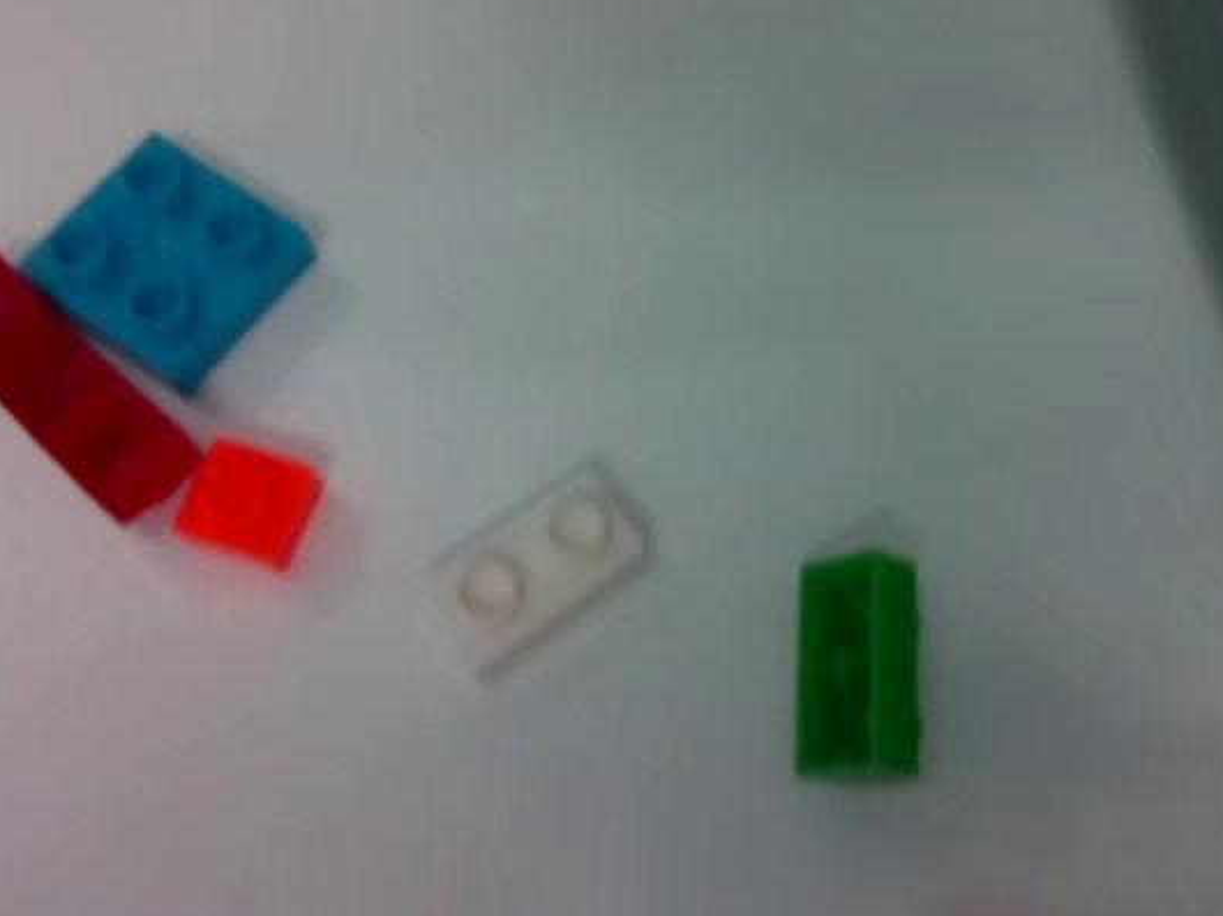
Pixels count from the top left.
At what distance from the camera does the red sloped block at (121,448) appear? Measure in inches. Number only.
8.1
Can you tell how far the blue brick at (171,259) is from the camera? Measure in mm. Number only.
216
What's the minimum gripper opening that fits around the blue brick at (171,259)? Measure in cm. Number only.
3.2
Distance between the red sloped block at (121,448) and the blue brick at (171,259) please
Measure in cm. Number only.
3.1
